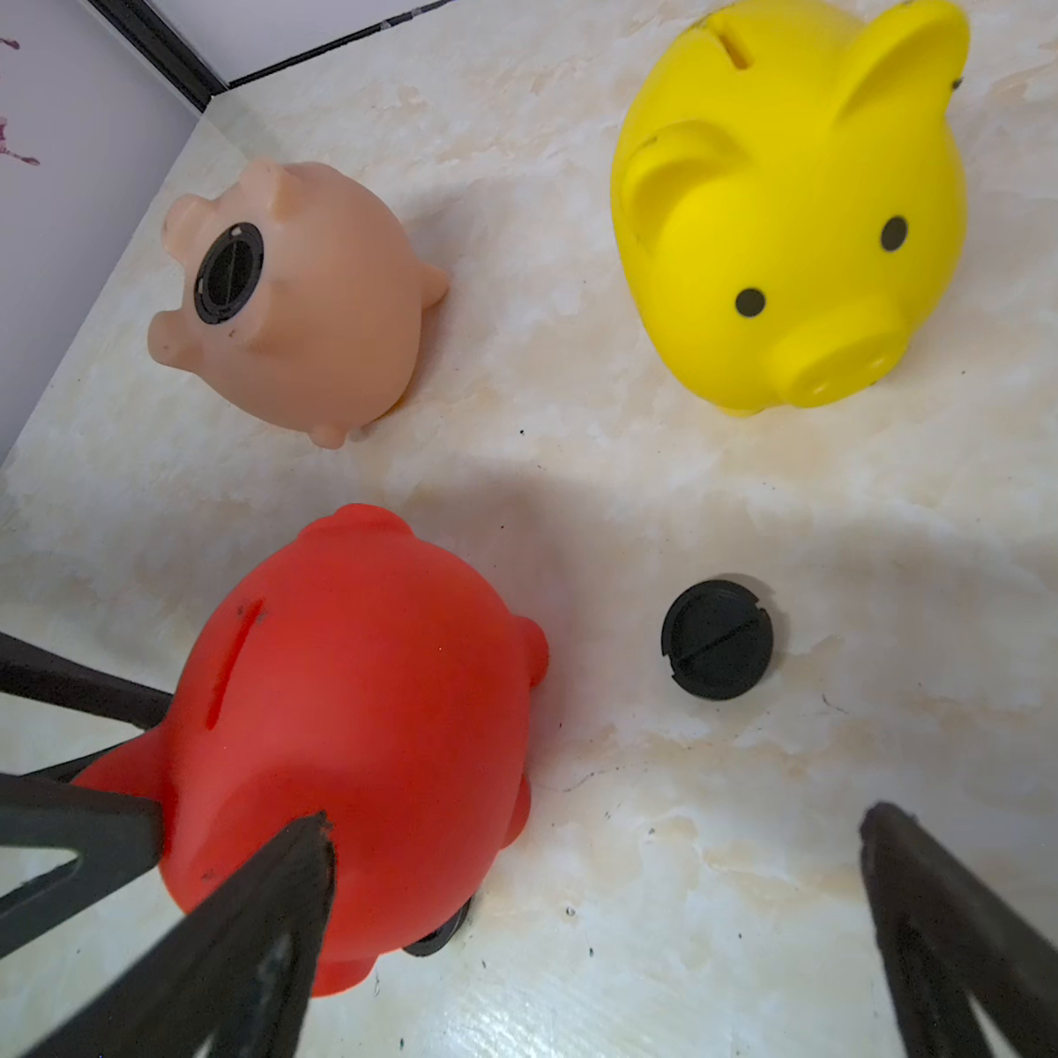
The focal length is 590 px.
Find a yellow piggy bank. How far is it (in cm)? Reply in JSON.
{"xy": [788, 204], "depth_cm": 14.8}
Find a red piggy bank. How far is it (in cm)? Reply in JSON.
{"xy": [365, 666], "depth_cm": 15.3}
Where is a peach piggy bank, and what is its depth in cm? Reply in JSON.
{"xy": [294, 324], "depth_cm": 24.2}
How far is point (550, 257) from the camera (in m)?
0.316
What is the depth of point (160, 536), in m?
0.378
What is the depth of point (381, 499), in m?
0.304
